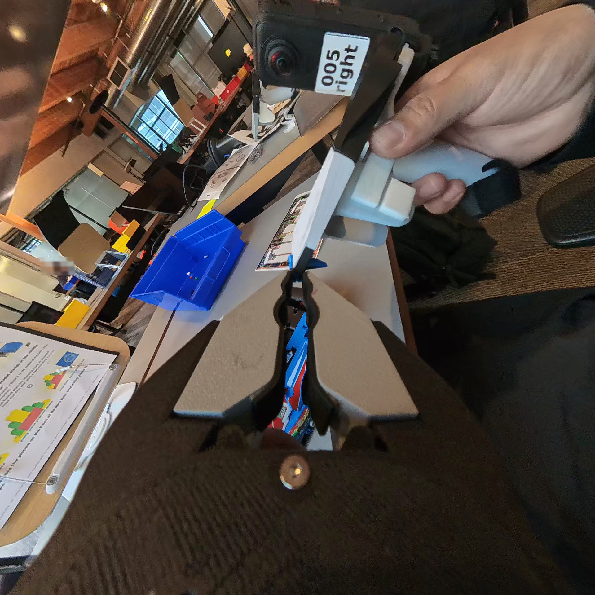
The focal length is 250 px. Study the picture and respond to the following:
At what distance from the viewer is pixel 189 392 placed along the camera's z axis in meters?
0.069

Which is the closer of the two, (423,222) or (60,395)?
(60,395)

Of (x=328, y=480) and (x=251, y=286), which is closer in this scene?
(x=328, y=480)

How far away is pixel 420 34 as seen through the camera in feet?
0.542

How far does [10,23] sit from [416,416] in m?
5.373

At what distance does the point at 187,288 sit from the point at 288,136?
0.472m

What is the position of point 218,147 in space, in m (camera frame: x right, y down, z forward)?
(-0.258, -0.485, 0.810)

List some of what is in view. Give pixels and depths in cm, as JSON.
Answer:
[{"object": "blue bin", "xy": [193, 267], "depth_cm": 77.5}, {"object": "printed sheet", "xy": [283, 238], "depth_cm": 48.6}]

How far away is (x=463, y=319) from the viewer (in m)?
0.301

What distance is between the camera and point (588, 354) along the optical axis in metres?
0.206

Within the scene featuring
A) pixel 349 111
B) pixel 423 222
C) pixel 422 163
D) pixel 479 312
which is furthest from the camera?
pixel 423 222

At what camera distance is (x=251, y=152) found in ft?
2.210

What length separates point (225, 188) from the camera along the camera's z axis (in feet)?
2.251

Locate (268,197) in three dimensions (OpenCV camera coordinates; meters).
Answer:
(-0.075, -0.261, 0.655)

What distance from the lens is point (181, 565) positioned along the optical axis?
0.039m

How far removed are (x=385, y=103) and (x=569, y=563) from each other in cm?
32.3

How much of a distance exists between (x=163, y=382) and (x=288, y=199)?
0.566 metres

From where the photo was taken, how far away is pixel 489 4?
0.700 meters
